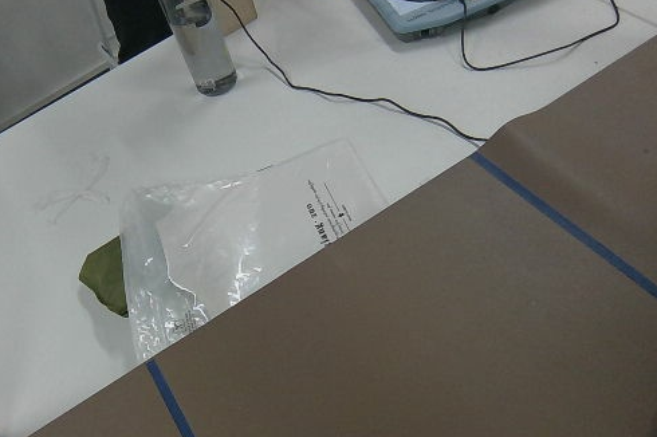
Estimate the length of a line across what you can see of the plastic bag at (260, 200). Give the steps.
Physical size: about 36.1 cm
Edge pixels: (126, 285), (349, 145)
Size in the image = sqrt((349 - 126)^2 + (285 - 145)^2) = 263 px
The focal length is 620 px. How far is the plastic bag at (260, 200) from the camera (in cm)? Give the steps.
Distance = focal length * physical size / size in the image = 620 * 36.1 / 263 = 85.1 cm
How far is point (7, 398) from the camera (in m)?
0.761
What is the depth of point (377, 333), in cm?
57.0
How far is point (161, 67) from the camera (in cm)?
108.4
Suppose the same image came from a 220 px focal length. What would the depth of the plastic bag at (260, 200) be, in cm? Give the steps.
Distance = focal length * physical size / size in the image = 220 * 36.1 / 263 = 30.2 cm
